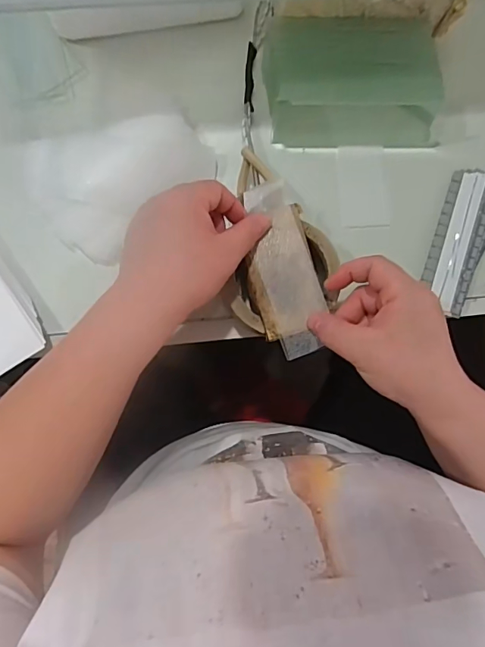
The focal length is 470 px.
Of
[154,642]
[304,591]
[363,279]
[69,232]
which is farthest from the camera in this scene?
[69,232]

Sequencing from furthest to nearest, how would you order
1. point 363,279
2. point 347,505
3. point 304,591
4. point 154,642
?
1. point 363,279
2. point 347,505
3. point 304,591
4. point 154,642

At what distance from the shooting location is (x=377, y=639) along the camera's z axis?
0.21 meters

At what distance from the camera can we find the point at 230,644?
0.691 feet

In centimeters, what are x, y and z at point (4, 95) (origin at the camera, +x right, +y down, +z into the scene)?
(-20.4, -19.6, 40.1)

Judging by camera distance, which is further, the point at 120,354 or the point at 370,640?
the point at 120,354

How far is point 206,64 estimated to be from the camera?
16.40 inches

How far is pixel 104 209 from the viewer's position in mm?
400

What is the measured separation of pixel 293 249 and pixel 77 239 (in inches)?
7.18

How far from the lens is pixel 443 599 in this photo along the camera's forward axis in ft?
0.75

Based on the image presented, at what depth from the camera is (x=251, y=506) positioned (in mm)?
279

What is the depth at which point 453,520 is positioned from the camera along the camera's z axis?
272mm

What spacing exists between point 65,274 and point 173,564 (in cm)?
24.9

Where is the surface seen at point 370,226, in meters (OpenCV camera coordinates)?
(0.116, -0.088, 0.423)

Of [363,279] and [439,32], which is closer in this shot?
[363,279]

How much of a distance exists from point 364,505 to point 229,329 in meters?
0.18

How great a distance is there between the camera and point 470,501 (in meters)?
0.29

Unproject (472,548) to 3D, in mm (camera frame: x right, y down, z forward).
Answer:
(125, 123, 254)

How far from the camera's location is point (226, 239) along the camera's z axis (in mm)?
329

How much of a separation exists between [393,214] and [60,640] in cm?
39.3

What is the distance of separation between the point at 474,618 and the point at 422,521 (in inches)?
2.17

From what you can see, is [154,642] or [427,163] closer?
[154,642]

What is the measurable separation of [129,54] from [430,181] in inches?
11.44
